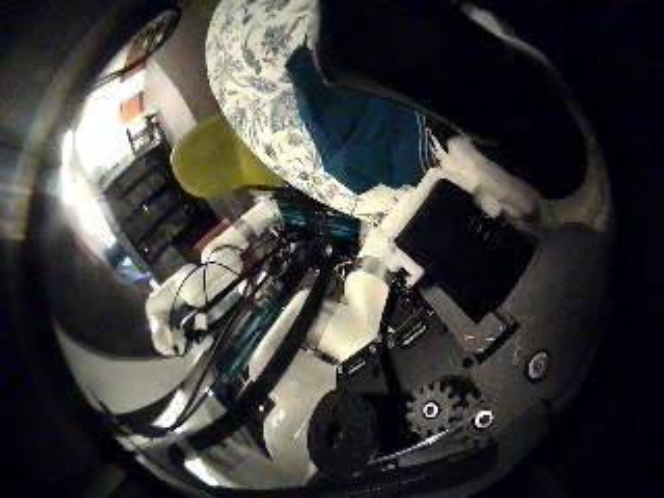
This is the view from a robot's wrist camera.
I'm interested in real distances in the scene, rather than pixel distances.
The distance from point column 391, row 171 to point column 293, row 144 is 0.22 m.
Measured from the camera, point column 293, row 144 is 0.30 m away.
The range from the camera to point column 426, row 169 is 0.16 m.
